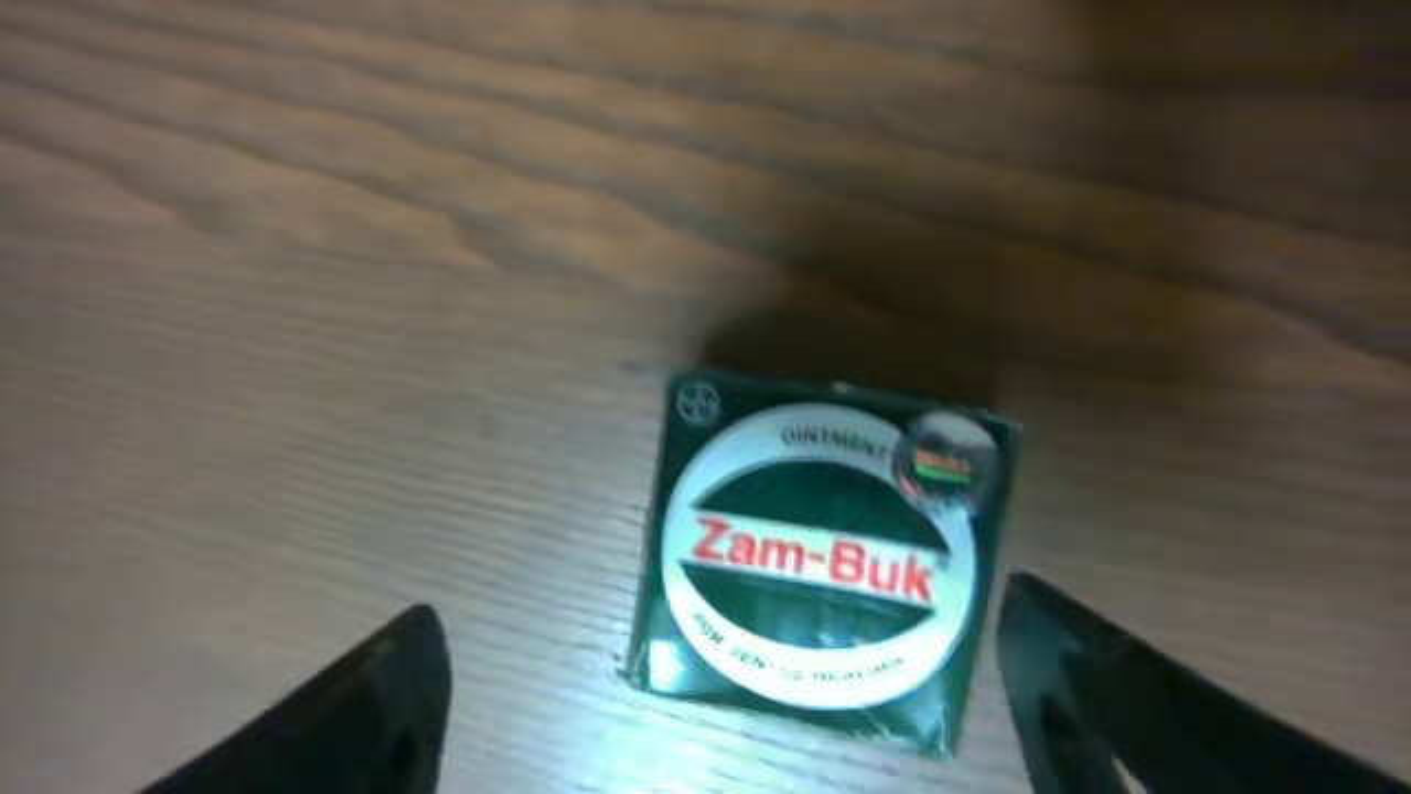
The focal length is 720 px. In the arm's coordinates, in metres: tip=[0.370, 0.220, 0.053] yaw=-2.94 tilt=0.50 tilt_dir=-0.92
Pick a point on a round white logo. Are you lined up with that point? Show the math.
Round white logo: pixel (860, 676)
Going straight down, the gripper lands at: (744, 590)
Gap right in the picture ≈ 0.021 m
Gap up in the picture ≈ -0.014 m
Picture right, in the arm's axes = (cos(yaw), sin(yaw)) = (cos(-2.94), sin(-2.94)) = (-0.980, -0.200)
Picture up, in the arm's axes = (-sin(yaw), cos(yaw)) = (0.200, -0.980)
Move = gap right × picture right + gap up × picture up = 0.021 × (-0.980, -0.200) + (-0.014) × (0.200, -0.980) = (-0.023, 0.010) m
Goal = tip + move = (0.370, 0.220) + (-0.023, 0.010) = (0.347, 0.230) m
Distance to move = √((-0.023)² + 0.010²) = 0.025 m
Lined up (within 0.02 m)? 0.025 ≥ 0.02, so no
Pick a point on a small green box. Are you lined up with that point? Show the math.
Small green box: pixel (830, 495)
Going straight down, the gripper lands at: (744, 590)
Gap right in the picture ≈ 0.015 m
Gap up in the picture ≈ 0.018 m
Picture right, in the arm's axes = (cos(yaw), sin(yaw)) = (cos(-2.94), sin(-2.94)) = (-0.980, -0.200)
Picture up, in the arm's axes = (-sin(yaw), cos(yaw)) = (0.200, -0.980)
Move = gap right × picture right + gap up × picture up = 0.015 × (-0.980, -0.200) + 0.018 × (0.200, -0.980) = (-0.011, -0.021) m
Goal = tip + move = (0.370, 0.220) + (-0.011, -0.021) = (0.359, 0.199) m
Distance to move = √((-0.011)² + (-0.021)²) = 0.024 m
Lined up (within 0.02 m)? 0.024 ≥ 0.02, so no
